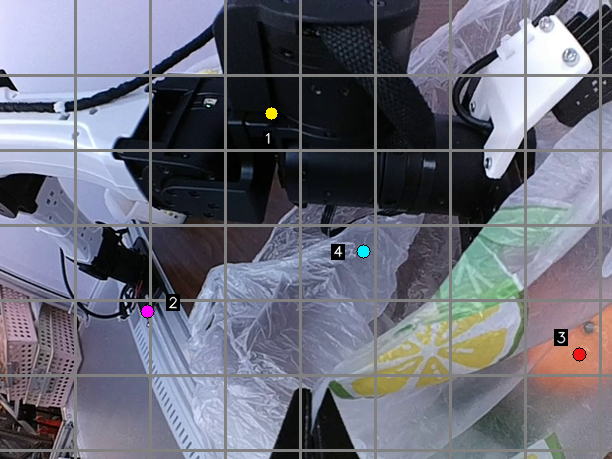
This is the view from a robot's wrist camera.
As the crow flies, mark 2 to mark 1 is 47.7 centimeters.
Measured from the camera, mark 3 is 17.0 centimeters away.
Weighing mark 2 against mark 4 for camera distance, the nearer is mark 4.
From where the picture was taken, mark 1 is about 12.4 centimeters away.
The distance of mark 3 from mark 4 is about 19.1 centimeters.
